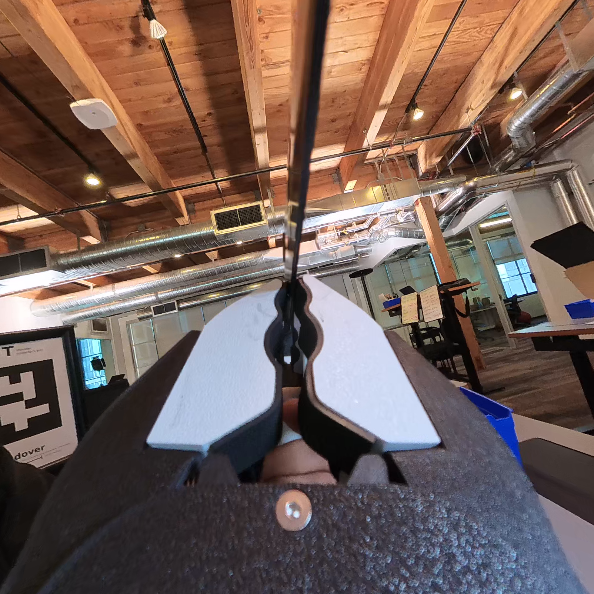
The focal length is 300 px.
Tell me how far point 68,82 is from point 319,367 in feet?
9.710

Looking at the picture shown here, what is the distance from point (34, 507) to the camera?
31.8 cm

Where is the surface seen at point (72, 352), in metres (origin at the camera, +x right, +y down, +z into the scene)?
(-0.533, 0.135, 0.702)

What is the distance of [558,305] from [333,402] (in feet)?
18.368

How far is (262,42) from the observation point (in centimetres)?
248.1

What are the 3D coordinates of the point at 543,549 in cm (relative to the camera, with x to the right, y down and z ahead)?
(4.0, 4.1, 4.8)

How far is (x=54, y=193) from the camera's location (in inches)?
135.27

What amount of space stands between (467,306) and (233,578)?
4.163 m

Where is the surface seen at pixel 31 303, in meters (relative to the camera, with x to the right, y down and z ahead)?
(-4.349, 0.128, 4.842)

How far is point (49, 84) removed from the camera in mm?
2375

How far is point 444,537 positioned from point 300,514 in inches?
0.90

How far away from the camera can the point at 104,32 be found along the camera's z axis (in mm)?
2147

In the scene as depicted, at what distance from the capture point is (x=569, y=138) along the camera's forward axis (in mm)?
4273

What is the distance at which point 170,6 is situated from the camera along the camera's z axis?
2.101 metres

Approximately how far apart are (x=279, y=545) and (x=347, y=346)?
53 millimetres

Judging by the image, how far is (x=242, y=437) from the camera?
0.066 meters

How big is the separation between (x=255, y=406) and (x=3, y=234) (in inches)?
210.59

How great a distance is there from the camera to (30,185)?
3.092m
